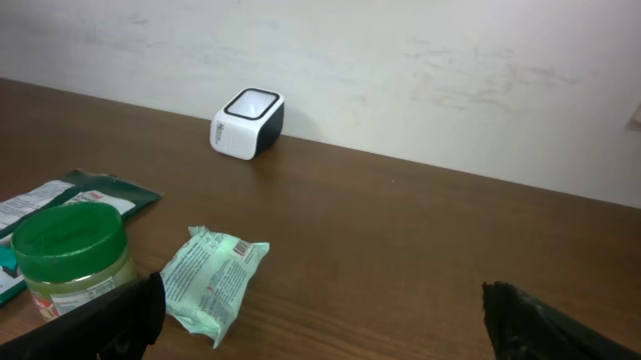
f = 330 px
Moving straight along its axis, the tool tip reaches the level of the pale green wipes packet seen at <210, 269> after 148 millimeters.
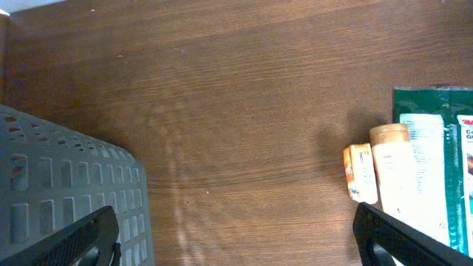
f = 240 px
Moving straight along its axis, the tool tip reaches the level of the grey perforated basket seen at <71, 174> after 114 millimeters.
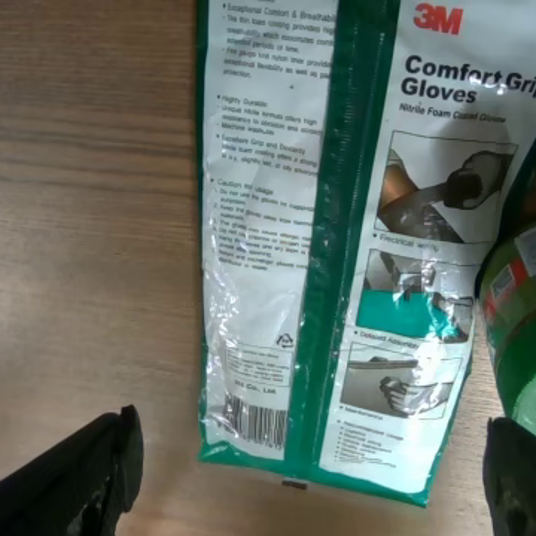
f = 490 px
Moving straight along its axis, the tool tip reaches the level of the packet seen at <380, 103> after 111 millimeters.
